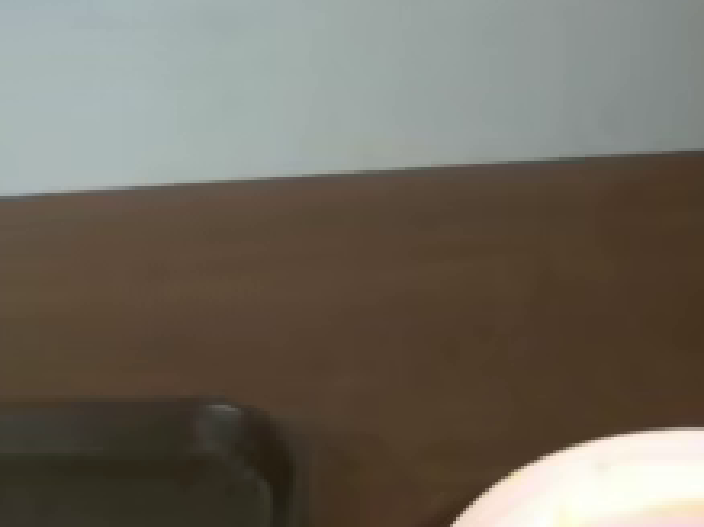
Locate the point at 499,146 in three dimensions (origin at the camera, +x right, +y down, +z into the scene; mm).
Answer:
(86, -69, 626)

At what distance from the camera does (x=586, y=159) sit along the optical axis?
623 mm

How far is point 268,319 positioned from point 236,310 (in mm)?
18

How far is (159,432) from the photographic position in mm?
394

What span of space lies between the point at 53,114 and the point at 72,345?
19.5cm

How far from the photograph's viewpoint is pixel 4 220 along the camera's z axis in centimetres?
60.4

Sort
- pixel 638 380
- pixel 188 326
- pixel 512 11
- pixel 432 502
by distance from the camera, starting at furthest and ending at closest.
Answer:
pixel 512 11
pixel 188 326
pixel 638 380
pixel 432 502

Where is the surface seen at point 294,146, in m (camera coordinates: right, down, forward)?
(-0.035, -0.069, 0.624)

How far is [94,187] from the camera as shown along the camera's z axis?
2.080 feet

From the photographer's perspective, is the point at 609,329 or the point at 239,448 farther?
the point at 609,329

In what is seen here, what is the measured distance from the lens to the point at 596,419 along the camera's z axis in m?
0.401

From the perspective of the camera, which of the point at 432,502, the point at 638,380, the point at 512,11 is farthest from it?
the point at 512,11

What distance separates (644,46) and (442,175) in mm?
132

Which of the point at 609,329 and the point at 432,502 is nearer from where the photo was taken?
the point at 432,502

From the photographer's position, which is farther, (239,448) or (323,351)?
(323,351)

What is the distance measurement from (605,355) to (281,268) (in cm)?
16.9

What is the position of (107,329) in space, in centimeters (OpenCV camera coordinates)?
(-11.5, 3.1, 48.2)

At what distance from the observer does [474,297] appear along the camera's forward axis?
0.489 m

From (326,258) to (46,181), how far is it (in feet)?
0.678

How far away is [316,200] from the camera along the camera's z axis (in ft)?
1.961

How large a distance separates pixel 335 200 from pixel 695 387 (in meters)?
0.244

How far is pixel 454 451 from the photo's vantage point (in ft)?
1.277

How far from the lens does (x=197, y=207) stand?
0.599m
